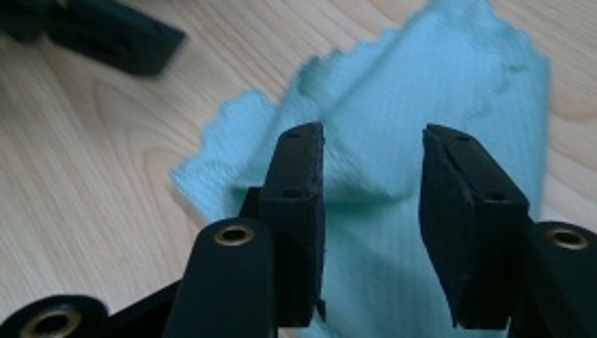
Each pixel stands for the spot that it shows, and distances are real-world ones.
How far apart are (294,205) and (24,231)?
0.429ft

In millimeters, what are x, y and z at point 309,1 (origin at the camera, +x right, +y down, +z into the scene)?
(5, -76, 208)

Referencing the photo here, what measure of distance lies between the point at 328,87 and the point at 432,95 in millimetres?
39

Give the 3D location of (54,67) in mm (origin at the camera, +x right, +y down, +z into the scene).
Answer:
(-104, -44, 207)

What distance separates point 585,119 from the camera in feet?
0.518

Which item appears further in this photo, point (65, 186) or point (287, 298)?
point (65, 186)

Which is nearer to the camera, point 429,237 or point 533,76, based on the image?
point 429,237

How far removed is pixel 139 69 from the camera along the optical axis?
17.6cm

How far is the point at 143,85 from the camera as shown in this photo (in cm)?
19.5

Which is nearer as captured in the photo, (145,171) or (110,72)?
(145,171)

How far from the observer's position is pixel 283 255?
0.076m

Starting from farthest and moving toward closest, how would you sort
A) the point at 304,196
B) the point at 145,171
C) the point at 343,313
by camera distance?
the point at 145,171 → the point at 343,313 → the point at 304,196

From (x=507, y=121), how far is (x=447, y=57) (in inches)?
1.37

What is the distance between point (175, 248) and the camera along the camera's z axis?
0.510 ft

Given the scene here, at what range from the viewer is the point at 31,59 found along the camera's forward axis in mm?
211

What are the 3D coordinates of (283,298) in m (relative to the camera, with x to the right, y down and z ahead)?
(-0.002, 0.021, 0.078)

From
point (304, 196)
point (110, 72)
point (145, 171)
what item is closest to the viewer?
point (304, 196)

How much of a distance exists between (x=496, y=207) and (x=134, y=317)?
5.5cm

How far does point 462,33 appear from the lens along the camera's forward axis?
179 mm

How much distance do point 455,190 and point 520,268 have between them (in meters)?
0.016

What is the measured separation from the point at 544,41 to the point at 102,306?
0.183m

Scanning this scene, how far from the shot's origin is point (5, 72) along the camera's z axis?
209 millimetres

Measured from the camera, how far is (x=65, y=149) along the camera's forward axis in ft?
0.600
